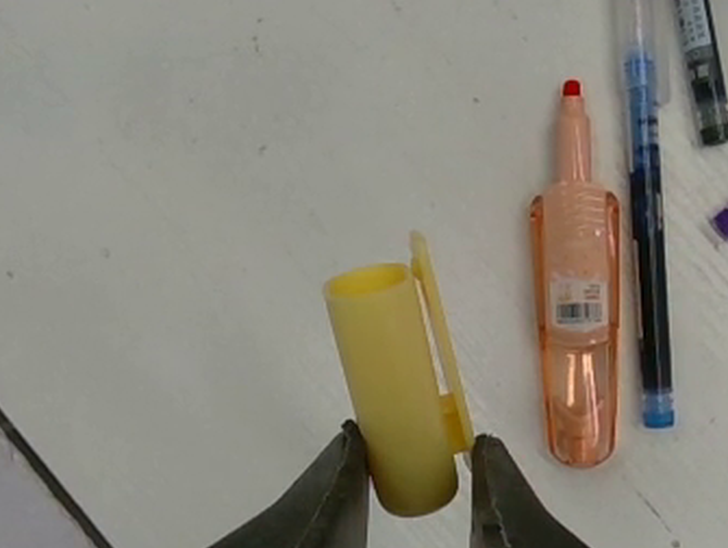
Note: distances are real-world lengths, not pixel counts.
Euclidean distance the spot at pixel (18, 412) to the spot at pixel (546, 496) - 18.9 centimeters
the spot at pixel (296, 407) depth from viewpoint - 28.7 centimeters
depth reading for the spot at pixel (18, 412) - 31.4 centimeters
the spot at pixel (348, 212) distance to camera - 28.3 centimeters
